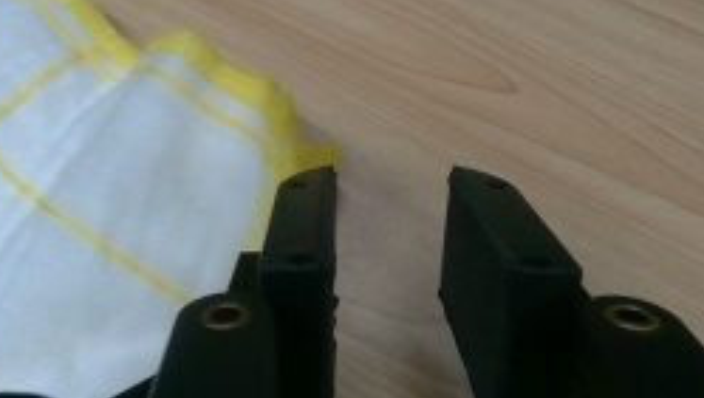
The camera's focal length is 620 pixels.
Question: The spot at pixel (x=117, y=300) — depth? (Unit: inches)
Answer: 5.2 inches.

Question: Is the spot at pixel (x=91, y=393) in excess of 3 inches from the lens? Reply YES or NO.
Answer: YES.

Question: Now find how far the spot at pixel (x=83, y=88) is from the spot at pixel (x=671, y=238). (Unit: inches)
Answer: 5.8 inches.

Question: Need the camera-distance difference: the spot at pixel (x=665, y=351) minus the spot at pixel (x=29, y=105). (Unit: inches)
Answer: -3.3 inches.

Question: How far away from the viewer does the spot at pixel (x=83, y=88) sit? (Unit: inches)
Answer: 6.1 inches.

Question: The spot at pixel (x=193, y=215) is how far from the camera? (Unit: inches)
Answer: 5.6 inches.

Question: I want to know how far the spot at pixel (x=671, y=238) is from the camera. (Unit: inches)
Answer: 5.8 inches.

